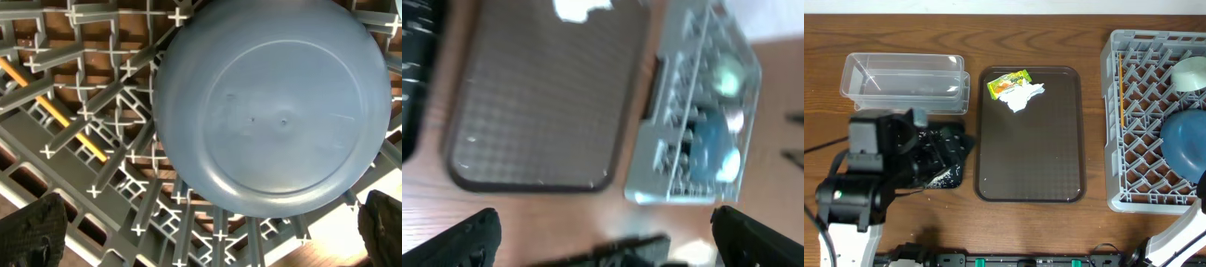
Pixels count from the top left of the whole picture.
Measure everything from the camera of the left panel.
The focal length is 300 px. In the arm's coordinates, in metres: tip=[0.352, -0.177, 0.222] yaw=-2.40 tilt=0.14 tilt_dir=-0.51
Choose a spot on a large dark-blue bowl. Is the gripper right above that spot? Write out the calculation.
Large dark-blue bowl: pixel (274, 110)
Going straight down, the gripper lands at: (216, 105)
Error right in the image ≈ 0.040 m
Error up in the image ≈ -0.003 m
Image right, in the arm's axes = (cos(yaw), sin(yaw)) = (cos(-2.40), sin(-2.40)) = (-0.737, -0.675)
Image up, in the arm's axes = (-sin(yaw), cos(yaw)) = (0.675, -0.737)
Move = error right × image right + error up × image up = 0.040 × (-0.737, -0.675) + (-0.003) × (0.675, -0.737) = (-0.032, -0.025) m
Goal = tip + move = (0.352, -0.177) + (-0.032, -0.025) = (0.320, -0.202) m
Length of the move = √((-0.032)² + (-0.025)²) = 0.041 m
Lined up (within 0.02 m)? 0.041 ≥ 0.02, so no
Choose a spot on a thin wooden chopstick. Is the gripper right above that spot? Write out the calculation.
Thin wooden chopstick: pixel (54, 110)
Going straight down, the gripper lands at: (216, 105)
Error right in the image ≈ -0.174 m
Error up in the image ≈ -0.036 m
Image right, in the arm's axes = (cos(yaw), sin(yaw)) = (cos(-2.40), sin(-2.40)) = (-0.737, -0.675)
Image up, in the arm's axes = (-sin(yaw), cos(yaw)) = (0.675, -0.737)
Move = error right × image right + error up × image up = -0.174 × (-0.737, -0.675) + (-0.036) × (0.675, -0.737) = (0.104, 0.144) m
Goal = tip + move = (0.352, -0.177) + (0.104, 0.144) = (0.456, -0.033) m
Length of the move = √(0.104² + 0.144²) = 0.178 m
Lined up (within 0.02 m)? 0.178 ≥ 0.02, so no
